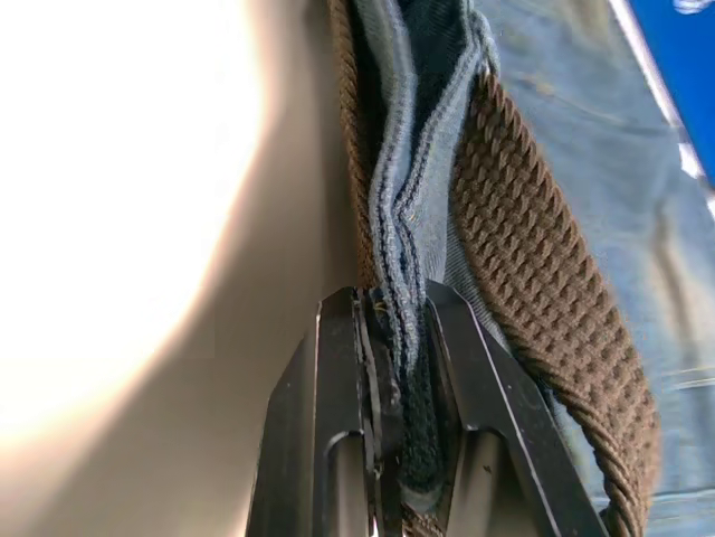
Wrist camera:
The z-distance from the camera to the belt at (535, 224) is 124 millimetres.
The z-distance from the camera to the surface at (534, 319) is 113 millimetres.
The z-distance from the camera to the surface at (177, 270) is 109 millimetres.
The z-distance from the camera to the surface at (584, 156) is 213 millimetres.
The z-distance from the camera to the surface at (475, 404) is 60 millimetres.
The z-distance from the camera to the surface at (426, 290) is 76 millimetres.
